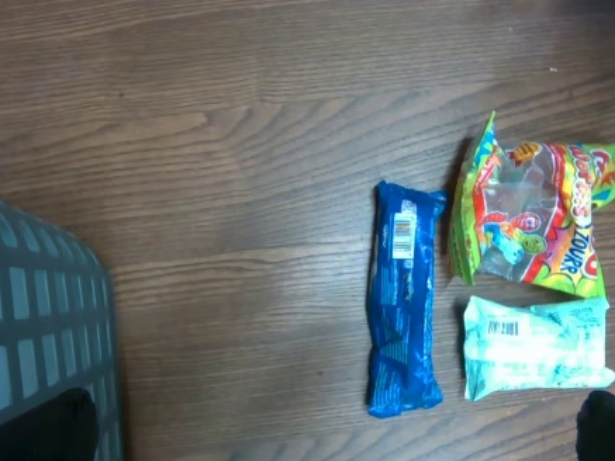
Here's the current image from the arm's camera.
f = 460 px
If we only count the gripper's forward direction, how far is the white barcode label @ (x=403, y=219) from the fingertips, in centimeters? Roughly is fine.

27 cm

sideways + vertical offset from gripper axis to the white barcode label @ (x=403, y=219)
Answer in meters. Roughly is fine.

right: 0.06 m and down: 0.06 m

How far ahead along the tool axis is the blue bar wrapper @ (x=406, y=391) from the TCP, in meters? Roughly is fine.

0.20 m

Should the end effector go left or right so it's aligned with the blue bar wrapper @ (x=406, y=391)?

right

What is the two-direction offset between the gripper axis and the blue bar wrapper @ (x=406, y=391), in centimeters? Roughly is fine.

right: 6 cm and down: 18 cm

